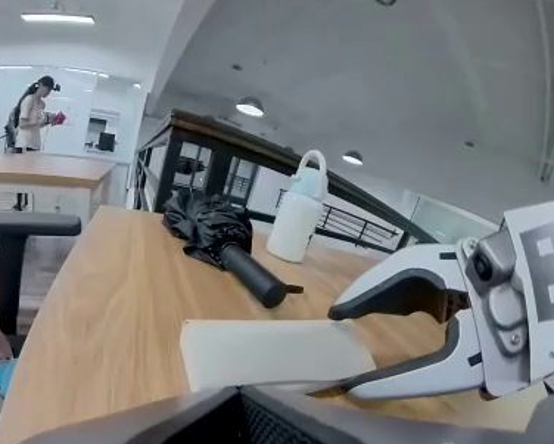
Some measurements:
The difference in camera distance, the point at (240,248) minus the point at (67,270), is 4.8 inches.
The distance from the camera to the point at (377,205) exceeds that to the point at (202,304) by 37.8 inches.
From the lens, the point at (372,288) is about 6.7 inches away.
